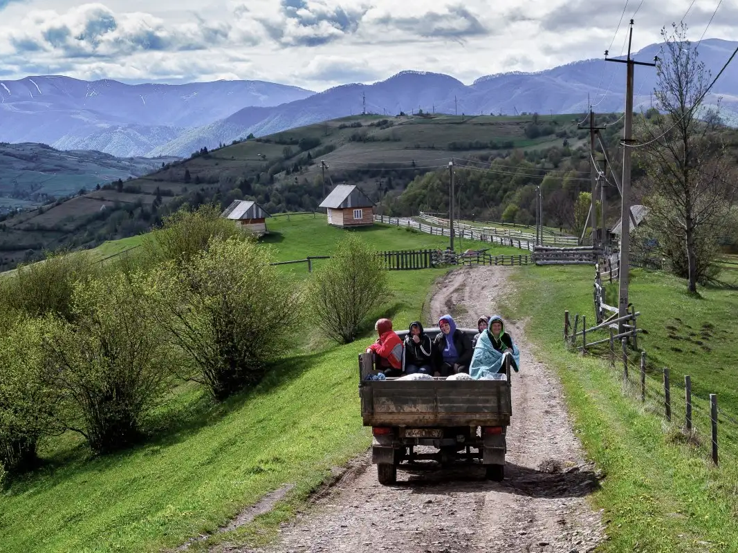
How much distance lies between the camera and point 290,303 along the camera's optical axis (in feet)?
146

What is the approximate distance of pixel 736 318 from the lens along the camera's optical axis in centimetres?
4229

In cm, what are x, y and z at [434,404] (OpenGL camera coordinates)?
(120, -233, -1378)

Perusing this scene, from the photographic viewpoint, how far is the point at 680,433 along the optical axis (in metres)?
17.0

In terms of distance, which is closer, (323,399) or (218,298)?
(323,399)

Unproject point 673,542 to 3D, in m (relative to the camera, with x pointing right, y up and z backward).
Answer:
(4.17, -3.65, -10.32)

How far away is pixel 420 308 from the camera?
46.3 metres

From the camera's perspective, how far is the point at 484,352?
15179 millimetres

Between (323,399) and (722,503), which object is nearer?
(722,503)

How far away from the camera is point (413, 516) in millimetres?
12594

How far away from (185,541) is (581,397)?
14.0m

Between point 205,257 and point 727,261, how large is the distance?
183ft

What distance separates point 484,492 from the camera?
13736 mm

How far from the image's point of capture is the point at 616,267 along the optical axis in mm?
54160

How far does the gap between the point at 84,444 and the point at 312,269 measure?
33304 mm

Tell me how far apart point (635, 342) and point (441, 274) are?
29722mm

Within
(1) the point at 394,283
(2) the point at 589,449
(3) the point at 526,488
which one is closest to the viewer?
(3) the point at 526,488

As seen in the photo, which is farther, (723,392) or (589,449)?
(723,392)

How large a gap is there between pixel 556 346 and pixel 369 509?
22.5 metres

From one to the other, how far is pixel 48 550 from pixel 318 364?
740 inches

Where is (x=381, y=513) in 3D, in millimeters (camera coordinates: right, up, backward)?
(214, -4079, -12983)

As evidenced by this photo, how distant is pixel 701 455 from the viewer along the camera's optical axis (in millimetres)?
15810

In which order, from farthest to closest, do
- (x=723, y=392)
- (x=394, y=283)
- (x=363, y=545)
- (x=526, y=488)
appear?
1. (x=394, y=283)
2. (x=723, y=392)
3. (x=526, y=488)
4. (x=363, y=545)
